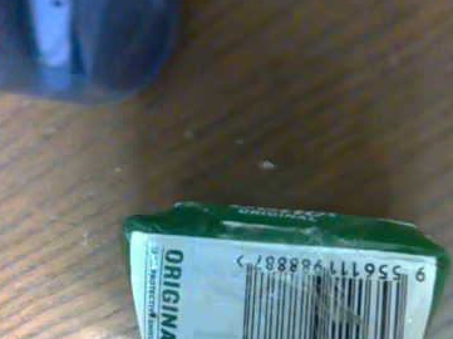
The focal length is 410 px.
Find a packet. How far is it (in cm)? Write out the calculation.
Pixel: (287, 295)
Edge pixels: (138, 323), (427, 323)
Span in pixels = 427 − 138 = 289 px
Real span ≈ 4.9 cm
Distance = focal length × real span ÷ span in pixels = 410 × 4.9 ÷ 289 = 7.0 cm
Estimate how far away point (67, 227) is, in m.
0.096
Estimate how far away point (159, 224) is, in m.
0.071
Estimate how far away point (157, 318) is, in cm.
7.0
